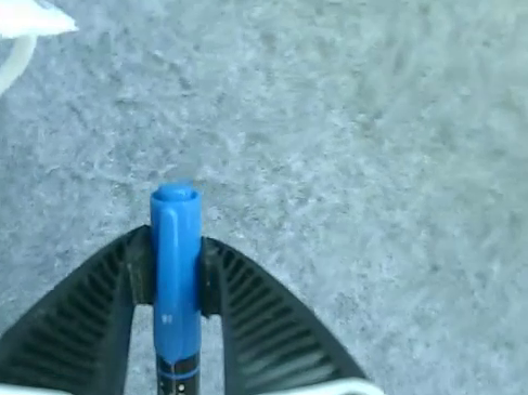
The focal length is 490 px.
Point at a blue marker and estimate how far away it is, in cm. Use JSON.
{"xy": [175, 202], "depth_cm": 11.3}
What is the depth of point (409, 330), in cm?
20.2
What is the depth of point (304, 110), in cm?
19.6
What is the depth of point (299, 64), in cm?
19.6
